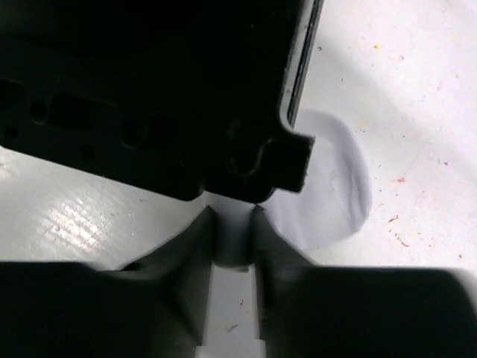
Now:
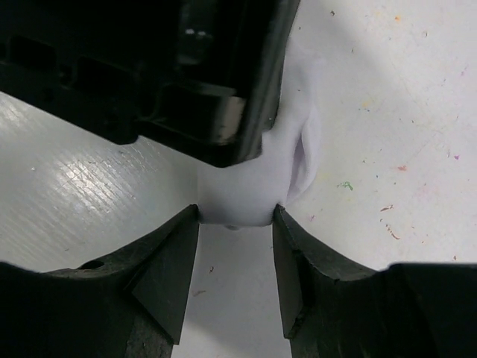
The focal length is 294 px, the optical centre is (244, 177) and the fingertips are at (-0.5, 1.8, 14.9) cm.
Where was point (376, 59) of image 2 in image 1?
[363, 84]
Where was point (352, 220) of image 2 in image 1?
[365, 234]
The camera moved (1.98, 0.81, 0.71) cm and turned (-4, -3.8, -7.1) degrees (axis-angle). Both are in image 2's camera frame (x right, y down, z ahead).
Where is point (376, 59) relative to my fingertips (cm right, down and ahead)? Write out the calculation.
In image 1: (363, 84)
Lens distortion: small
Corrected for the turn = (363, 84) rotated by (4, 3.8, 7.1) degrees = (402, 75)
Parallax in x = 402 − 376 = 26 px
Pixels from centre = 402 − 244 = 158 px
Depth = (focal length × move right − pixels from centre × move ahead) ÷ parallax = (294 × 1.98 − 158 × 0.71) ÷ 26 = (582.12 − 112.18) ÷ 26 = 469.94 ÷ 26 = 18.1 cm
Right of the camera ≈ 8.2 cm
Down from the camera ≈ -7.4 cm
Offset = (right, down, depth) − fingertips = (8.2, -7.4, 18.1) − (-0.5, 1.8, 14.9) = (8.7, -9.2, 3.2) cm
Is that point where the fingertips would close? no
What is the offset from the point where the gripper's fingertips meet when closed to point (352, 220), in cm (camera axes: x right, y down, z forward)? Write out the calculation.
In image 1: (365, 234)
Lens distortion: small
Corrected for the turn = (365, 234) rotated by (4, 3.8, 7.1) degrees = (380, 230)
Parallax in x = 380 − 352 = 28 px
Pixels from centre = 380 − 244 = 136 px
Depth = (focal length × move right − pixels from centre × move ahead) ÷ parallax = (294 × 1.98 − 136 × 0.71) ÷ 28 = (582.12 − 96.56) ÷ 28 = 485.56 ÷ 28 = 17.3 cm
Right of the camera = (x − centre x) × depth ÷ focal length = (352 − 244) × 17.3 ÷ 294 = 6.4 cm
Down from the camera = (y − centre y) × depth ÷ focal length = (220 − 177) × 17.3 ÷ 294 = 2.5 cm
Offset = (right, down, depth) − fingertips = (6.4, 2.5, 17.3) − (-0.5, 1.8, 14.9) = (6.9, 0.7, 2.4) cm
Is that point where the fingertips would close? no
